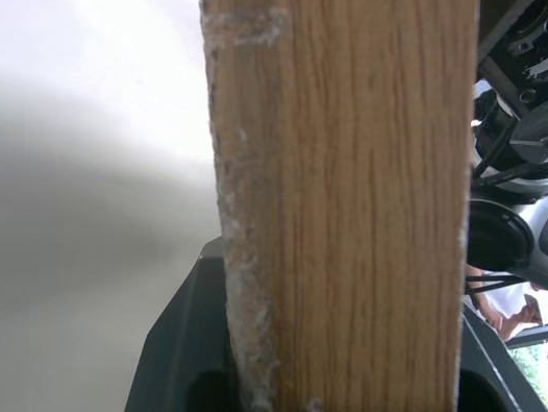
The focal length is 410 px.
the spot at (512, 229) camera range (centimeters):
31
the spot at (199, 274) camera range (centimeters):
8
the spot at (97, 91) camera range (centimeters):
21
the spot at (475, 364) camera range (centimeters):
7
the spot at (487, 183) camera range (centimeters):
30
